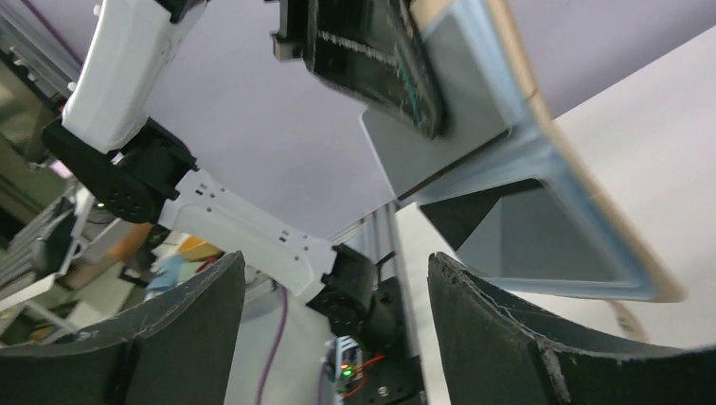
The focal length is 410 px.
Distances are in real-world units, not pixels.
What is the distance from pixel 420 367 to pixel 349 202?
1.287 ft

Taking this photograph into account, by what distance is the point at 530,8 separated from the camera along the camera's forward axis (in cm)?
63.1

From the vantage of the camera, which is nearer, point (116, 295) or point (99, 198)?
point (99, 198)

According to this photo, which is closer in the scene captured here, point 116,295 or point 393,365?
point 393,365

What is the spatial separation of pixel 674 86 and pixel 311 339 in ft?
2.085

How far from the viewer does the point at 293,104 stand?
2.310 feet

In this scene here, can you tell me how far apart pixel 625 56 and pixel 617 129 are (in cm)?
17.2

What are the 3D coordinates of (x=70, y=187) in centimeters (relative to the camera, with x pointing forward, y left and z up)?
(64.9, 47.3, 2.4)

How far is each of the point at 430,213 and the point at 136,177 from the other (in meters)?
0.320

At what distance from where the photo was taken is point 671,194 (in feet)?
1.510

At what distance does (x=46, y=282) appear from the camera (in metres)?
0.519

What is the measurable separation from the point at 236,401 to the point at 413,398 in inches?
13.40

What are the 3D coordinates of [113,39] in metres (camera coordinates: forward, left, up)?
(0.313, 0.192, 0.128)

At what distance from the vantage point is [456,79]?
16.7cm

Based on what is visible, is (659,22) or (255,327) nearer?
(659,22)

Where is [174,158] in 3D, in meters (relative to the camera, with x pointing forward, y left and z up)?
(0.442, 0.202, 0.048)

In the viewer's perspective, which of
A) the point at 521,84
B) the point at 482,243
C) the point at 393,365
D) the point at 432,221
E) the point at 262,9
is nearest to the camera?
the point at 521,84

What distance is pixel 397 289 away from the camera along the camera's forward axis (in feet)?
1.973

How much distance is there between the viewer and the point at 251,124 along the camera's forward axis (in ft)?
2.375

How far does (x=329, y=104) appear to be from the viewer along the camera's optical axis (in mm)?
704

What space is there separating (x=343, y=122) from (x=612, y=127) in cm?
40.7

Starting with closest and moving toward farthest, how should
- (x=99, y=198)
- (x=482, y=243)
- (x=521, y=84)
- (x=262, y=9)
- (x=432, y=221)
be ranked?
(x=521, y=84), (x=482, y=243), (x=432, y=221), (x=99, y=198), (x=262, y=9)

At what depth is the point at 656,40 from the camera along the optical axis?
2.157 ft
